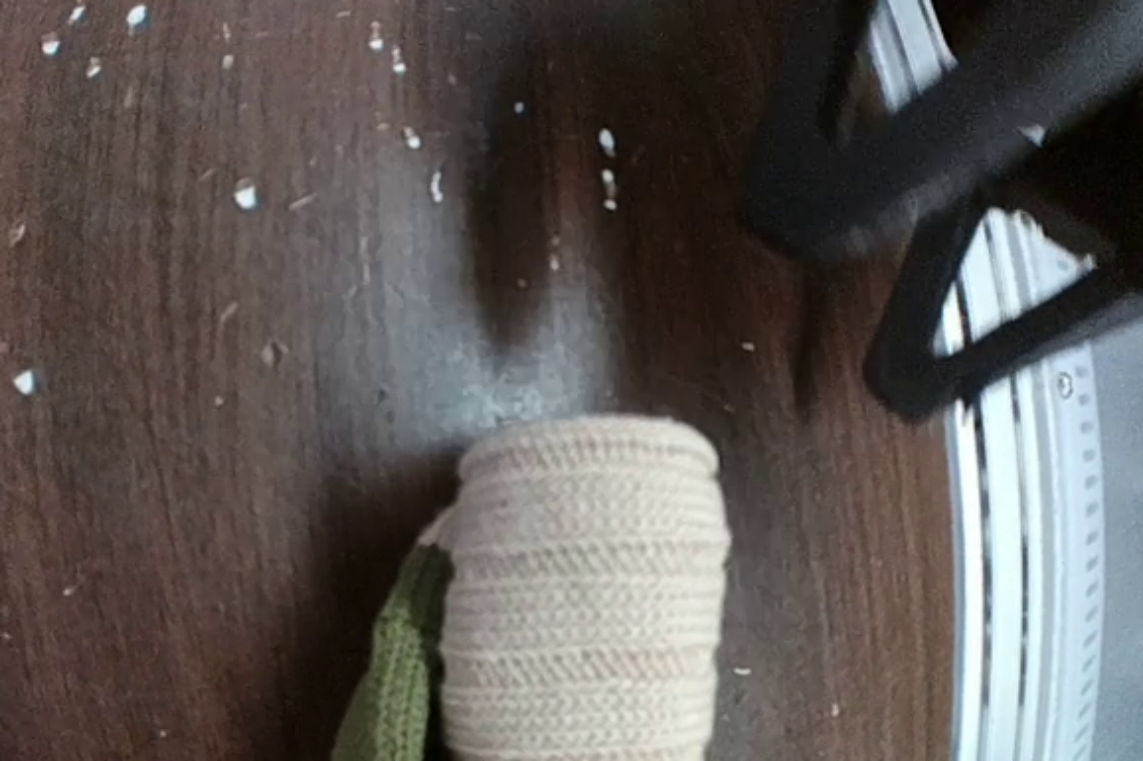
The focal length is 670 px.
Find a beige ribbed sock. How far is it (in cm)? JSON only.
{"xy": [586, 528], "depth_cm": 6.6}
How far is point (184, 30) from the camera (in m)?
0.078
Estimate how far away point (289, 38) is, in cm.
8.6
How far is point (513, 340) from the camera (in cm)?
10.5
